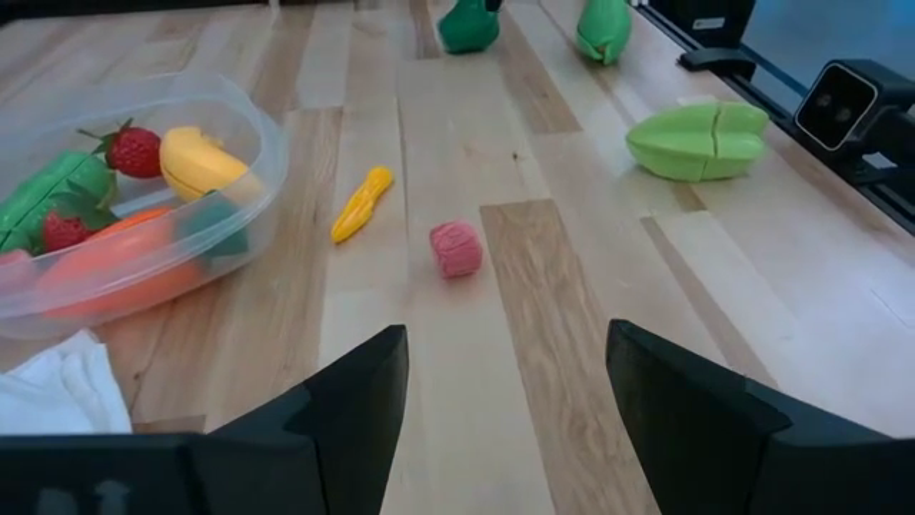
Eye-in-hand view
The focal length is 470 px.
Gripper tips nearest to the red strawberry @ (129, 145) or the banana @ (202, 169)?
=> the banana
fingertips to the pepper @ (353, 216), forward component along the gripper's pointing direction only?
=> about 165 mm
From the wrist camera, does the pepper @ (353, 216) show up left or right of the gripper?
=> left
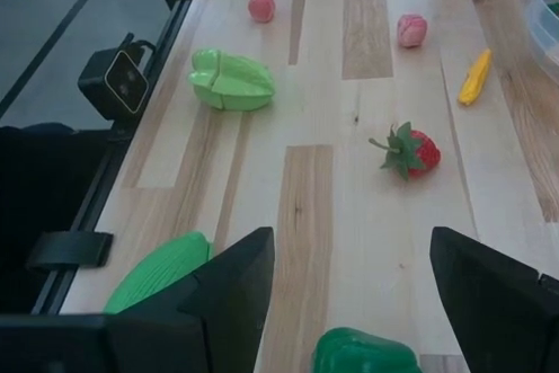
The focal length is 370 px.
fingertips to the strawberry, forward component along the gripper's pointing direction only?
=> about 140 mm
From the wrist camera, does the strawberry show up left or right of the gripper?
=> right
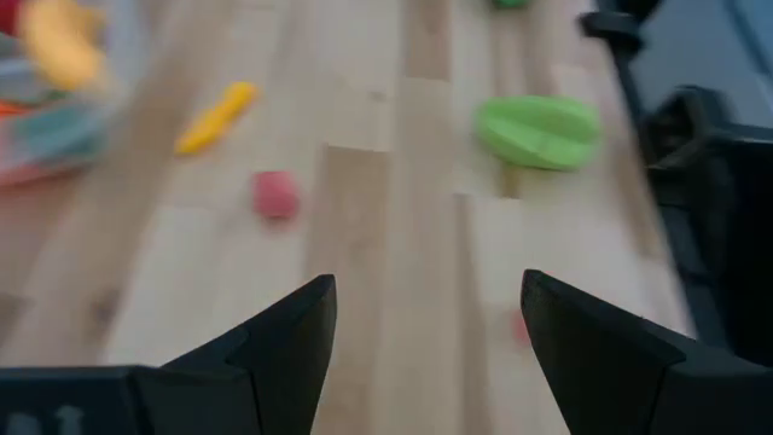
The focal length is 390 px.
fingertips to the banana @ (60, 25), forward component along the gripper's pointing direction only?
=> about 164 mm
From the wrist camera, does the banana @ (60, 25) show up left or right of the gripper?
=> left
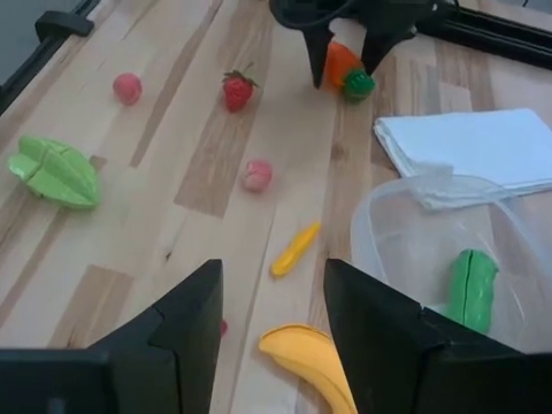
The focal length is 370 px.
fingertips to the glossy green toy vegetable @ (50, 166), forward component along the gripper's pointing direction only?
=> about 186 mm
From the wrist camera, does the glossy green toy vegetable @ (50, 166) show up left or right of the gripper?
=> left
